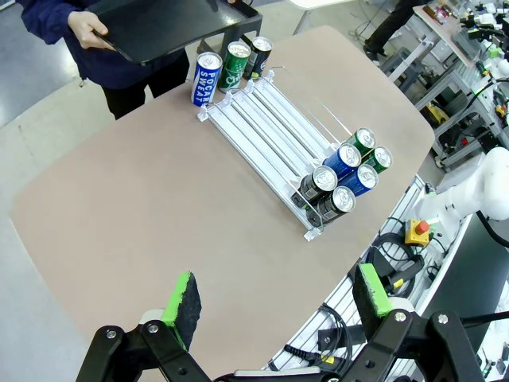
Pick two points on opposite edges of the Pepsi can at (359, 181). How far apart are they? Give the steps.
Physical size ≈ 4.7 cm
Endpoints: (352, 172), (367, 190)
Size in the image = √((367 − 352)² + (190 − 172)²) = 23 px
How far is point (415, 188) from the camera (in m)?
0.974
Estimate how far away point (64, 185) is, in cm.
50.3
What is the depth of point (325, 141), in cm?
72.0
